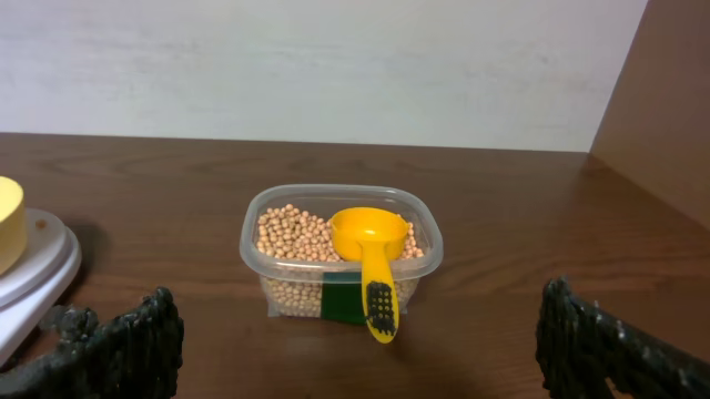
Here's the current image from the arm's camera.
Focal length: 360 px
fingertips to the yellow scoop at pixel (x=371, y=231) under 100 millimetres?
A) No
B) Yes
A
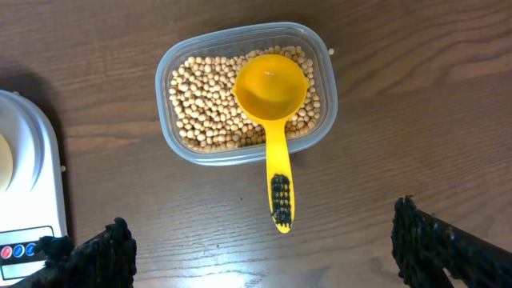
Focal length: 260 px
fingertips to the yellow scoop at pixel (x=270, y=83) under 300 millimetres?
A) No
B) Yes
B
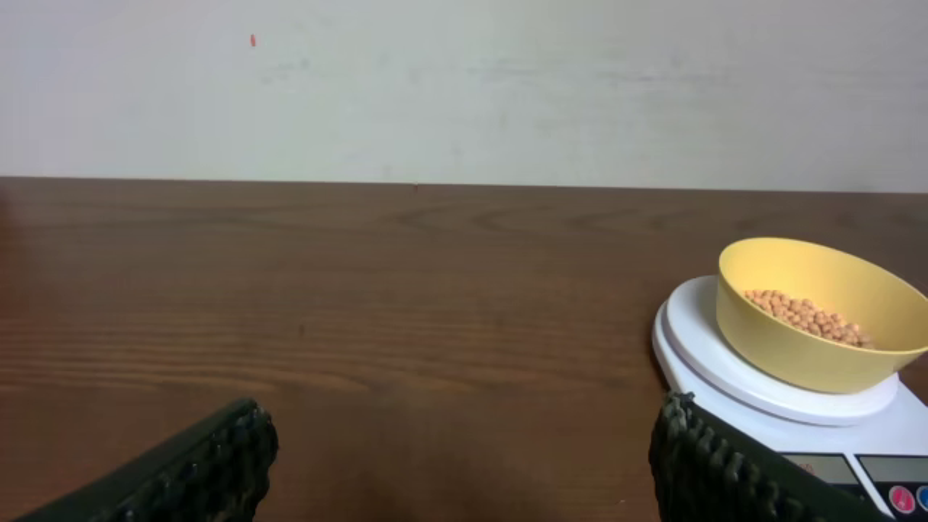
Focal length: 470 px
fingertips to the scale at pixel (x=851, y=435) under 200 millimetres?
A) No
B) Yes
A
